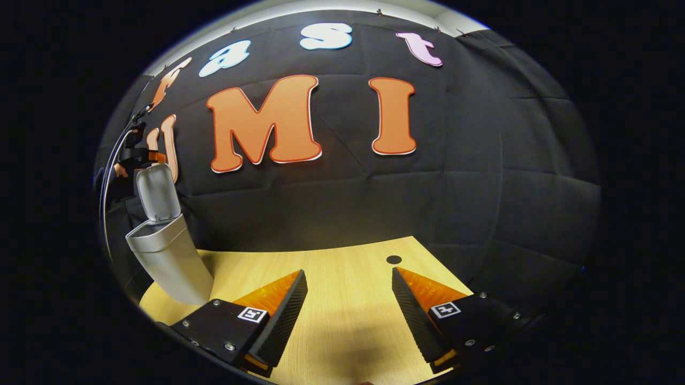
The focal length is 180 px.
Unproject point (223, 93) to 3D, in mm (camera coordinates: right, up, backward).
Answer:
(-399, 393, -357)

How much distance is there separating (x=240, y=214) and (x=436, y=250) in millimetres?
922

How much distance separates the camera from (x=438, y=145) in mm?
563

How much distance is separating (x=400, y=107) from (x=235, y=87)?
566 mm

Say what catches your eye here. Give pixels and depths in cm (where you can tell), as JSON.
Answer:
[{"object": "wooden table", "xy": [342, 256], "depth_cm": 62.9}, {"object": "grey desktop bin", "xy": [170, 262]}, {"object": "cable", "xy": [109, 170]}]

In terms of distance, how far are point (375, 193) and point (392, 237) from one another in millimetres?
249

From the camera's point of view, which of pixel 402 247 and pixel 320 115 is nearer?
pixel 320 115

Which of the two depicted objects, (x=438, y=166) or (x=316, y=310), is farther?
(x=438, y=166)

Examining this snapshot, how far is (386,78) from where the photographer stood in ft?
1.440

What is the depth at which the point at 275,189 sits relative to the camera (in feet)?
1.736

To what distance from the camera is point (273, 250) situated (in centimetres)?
62.7

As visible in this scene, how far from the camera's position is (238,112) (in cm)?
40.0

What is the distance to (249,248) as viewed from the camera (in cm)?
60.2

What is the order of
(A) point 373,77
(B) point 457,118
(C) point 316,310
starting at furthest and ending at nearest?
(B) point 457,118
(A) point 373,77
(C) point 316,310

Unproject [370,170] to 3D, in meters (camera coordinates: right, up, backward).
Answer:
(0.091, 0.100, -0.561)

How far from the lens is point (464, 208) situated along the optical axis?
2.158 feet

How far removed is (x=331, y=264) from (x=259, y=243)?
299 millimetres

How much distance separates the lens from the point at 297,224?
0.597 m
